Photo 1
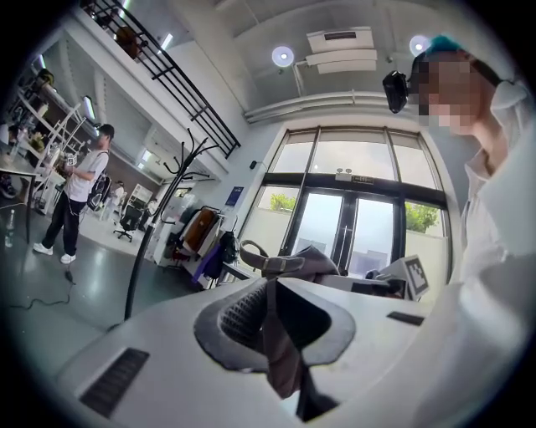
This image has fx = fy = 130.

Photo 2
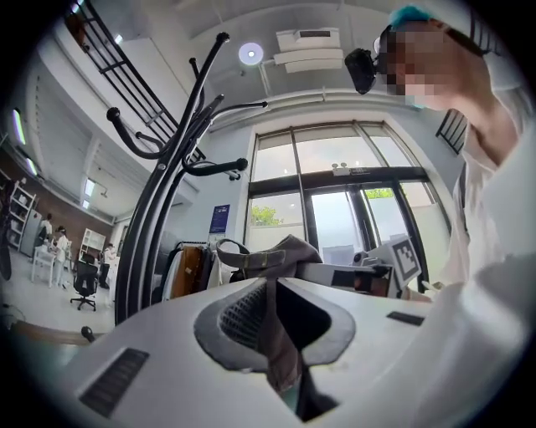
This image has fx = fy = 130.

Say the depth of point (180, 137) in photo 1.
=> 6.2 ft
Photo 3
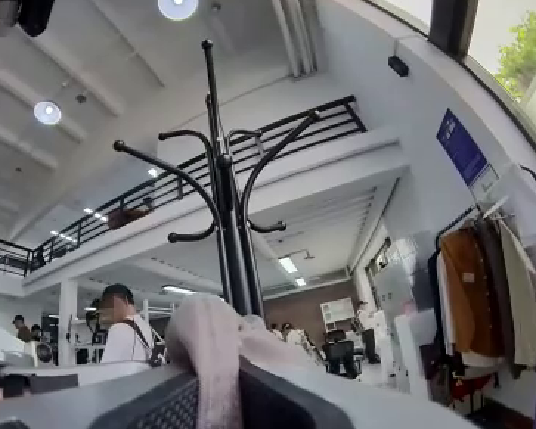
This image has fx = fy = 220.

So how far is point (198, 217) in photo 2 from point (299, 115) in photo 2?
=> 10.1 ft
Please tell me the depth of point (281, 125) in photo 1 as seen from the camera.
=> 9.8 ft
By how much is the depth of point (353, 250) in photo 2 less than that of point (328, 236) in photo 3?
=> 8.7 ft
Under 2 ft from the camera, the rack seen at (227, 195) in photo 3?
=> yep
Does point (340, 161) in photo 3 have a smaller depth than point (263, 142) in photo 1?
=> yep
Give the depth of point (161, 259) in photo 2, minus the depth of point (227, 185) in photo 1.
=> -4.2 ft
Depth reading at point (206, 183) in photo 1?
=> 10.5 ft
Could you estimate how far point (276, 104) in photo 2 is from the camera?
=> 7.9 ft
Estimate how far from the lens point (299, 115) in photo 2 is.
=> 8.1 ft
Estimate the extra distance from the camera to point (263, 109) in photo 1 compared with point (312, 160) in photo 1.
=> 1.7 ft
